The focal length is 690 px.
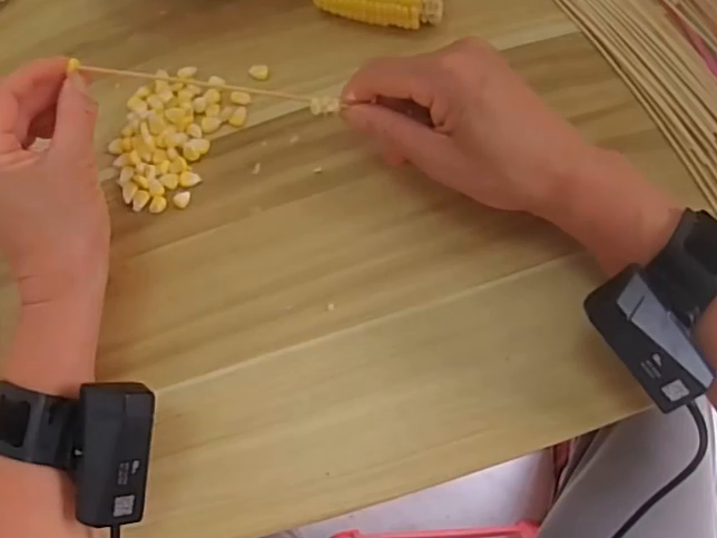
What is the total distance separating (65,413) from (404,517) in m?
0.822

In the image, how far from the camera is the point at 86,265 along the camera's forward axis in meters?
0.315

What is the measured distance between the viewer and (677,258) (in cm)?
30.0

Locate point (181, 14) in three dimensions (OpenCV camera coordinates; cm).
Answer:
(-11.8, -18.2, 44.7)

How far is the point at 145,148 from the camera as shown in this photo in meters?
0.402

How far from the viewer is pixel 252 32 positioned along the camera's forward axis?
0.437 meters

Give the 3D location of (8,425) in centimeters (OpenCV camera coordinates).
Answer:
(-16.8, 7.4, 29.2)

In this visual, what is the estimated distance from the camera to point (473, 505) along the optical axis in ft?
3.303

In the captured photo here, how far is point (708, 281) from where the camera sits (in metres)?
0.299

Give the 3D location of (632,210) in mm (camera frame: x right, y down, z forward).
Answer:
(133, -30, 311)

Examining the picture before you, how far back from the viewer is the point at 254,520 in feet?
1.083

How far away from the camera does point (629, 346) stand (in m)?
0.292

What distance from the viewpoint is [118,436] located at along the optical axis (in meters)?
0.287
